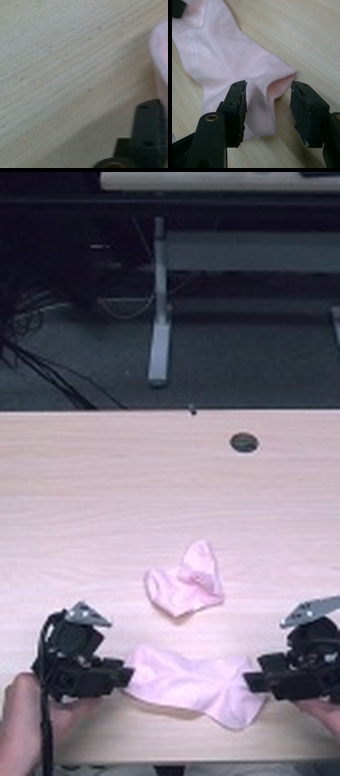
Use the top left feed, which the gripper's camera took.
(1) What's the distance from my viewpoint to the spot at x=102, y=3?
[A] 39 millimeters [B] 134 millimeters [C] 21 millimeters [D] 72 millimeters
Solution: B
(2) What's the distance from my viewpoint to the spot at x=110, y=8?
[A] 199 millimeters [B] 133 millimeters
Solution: B
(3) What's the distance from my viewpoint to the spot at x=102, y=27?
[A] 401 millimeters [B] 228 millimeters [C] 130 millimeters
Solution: C
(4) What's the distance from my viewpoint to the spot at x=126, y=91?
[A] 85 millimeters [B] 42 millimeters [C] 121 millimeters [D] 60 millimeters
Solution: C
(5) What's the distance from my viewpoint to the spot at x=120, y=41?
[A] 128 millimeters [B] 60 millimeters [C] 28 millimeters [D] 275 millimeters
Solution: A
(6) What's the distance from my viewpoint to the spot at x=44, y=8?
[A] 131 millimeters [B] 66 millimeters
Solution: A
